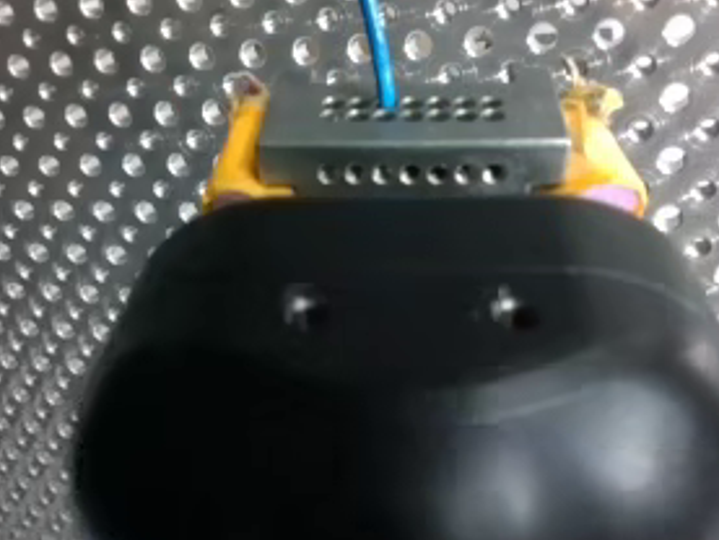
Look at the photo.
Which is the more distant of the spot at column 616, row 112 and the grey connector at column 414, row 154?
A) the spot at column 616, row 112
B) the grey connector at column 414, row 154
A)
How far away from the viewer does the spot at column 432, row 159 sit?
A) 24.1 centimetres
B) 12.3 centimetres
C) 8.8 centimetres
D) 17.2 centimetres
B)
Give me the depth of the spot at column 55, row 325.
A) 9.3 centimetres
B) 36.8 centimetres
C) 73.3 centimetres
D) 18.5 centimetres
B)
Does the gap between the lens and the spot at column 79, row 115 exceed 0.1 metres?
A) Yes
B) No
A)
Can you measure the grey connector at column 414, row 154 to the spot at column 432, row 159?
0.3 centimetres
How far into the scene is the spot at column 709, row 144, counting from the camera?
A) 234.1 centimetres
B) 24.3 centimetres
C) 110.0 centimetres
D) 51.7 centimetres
B)
